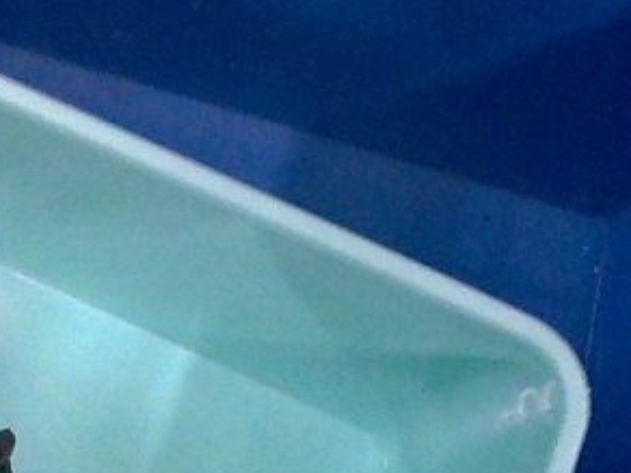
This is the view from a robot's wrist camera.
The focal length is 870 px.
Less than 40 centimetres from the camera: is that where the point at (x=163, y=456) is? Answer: Yes.
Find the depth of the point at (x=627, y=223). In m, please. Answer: Roughly 0.246 metres.
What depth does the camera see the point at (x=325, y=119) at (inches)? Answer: Roughly 9.6 inches.
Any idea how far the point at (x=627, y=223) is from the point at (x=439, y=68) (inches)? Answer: Roughly 3.1 inches.
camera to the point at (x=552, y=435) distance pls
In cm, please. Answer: Roughly 13.6 centimetres.
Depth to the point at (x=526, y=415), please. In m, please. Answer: Roughly 0.145 metres.
